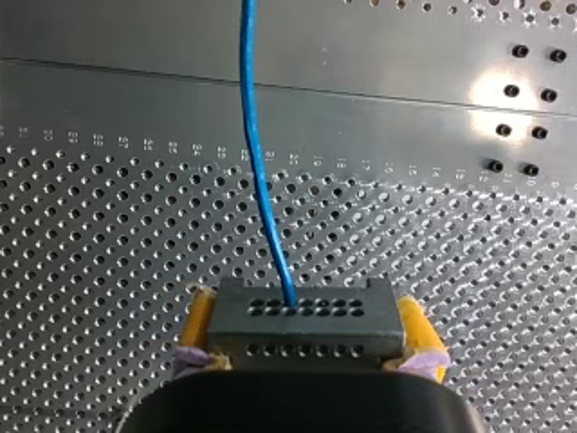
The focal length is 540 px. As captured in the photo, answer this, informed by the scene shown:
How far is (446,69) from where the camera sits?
427mm

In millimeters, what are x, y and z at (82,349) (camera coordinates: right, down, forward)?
(-189, 122, 501)

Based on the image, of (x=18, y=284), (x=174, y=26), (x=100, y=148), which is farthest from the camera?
(x=18, y=284)

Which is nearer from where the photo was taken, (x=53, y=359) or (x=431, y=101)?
(x=431, y=101)

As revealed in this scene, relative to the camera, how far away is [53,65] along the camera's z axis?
433 mm

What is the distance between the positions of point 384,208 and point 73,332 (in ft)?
0.99

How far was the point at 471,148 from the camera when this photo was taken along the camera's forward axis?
0.45 metres

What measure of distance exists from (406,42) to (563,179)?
17.5 cm

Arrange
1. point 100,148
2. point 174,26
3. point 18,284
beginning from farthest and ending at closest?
1. point 18,284
2. point 100,148
3. point 174,26

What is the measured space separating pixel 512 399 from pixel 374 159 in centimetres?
27.3

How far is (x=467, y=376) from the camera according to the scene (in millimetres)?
506

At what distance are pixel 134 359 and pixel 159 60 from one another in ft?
0.88

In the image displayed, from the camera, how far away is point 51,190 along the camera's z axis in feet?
1.52

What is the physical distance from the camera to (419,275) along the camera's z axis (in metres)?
0.48

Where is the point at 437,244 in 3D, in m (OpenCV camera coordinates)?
(0.129, 0.024, 0.469)

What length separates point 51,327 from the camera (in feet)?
1.62

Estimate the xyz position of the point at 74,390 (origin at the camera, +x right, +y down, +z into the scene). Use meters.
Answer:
(-0.201, 0.164, 0.514)

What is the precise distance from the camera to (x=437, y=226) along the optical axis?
1.522 feet

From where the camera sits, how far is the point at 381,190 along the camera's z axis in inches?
17.94

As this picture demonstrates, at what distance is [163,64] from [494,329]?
1.205 ft

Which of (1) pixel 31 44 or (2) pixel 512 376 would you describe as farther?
(2) pixel 512 376

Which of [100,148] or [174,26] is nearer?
[174,26]

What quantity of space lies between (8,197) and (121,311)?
0.13 m
